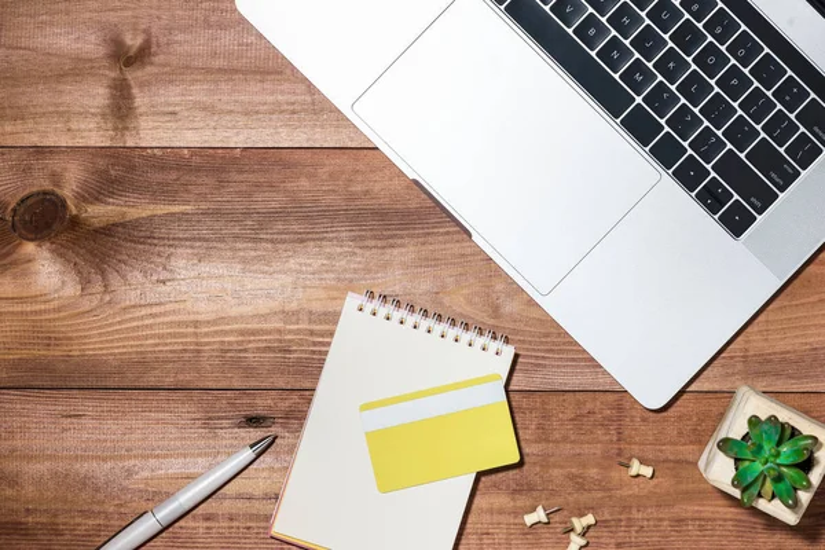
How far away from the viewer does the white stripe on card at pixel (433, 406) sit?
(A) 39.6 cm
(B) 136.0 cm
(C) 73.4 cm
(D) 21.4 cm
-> (C)
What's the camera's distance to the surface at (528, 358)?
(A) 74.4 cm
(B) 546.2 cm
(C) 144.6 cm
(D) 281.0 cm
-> (A)
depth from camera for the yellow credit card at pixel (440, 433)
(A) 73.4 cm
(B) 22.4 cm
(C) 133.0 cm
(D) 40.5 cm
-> (A)
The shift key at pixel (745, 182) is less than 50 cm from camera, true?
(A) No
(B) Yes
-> (A)
